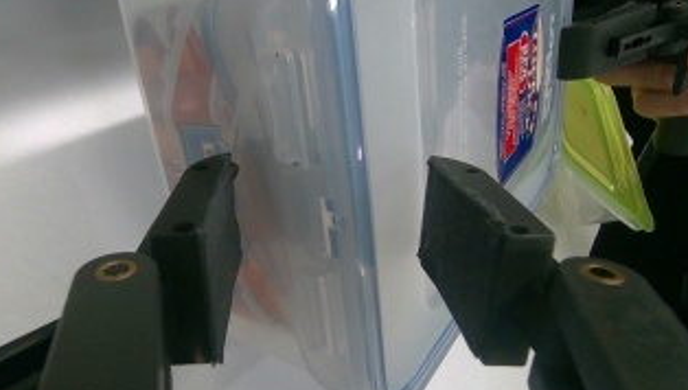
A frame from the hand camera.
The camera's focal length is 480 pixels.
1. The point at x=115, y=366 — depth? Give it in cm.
5.3 cm
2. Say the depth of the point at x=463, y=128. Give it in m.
0.169 m
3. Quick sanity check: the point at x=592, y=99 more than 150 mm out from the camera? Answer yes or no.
yes
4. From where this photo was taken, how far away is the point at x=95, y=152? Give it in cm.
14.6 cm
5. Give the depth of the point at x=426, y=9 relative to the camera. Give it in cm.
13.2 cm
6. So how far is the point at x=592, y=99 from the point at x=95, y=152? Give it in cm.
33.6 cm
